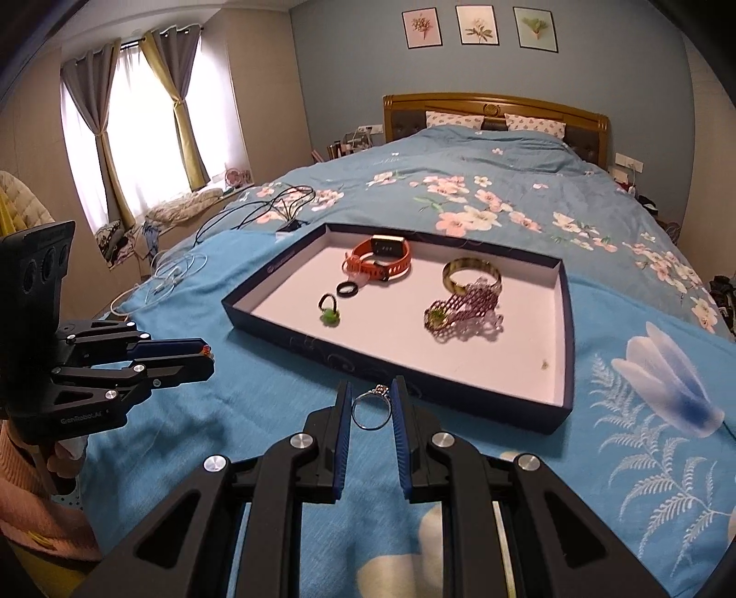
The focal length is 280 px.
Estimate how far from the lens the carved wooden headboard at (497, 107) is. 57.7 inches
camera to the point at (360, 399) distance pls 7.5 inches
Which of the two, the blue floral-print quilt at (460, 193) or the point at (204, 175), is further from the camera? The point at (204, 175)
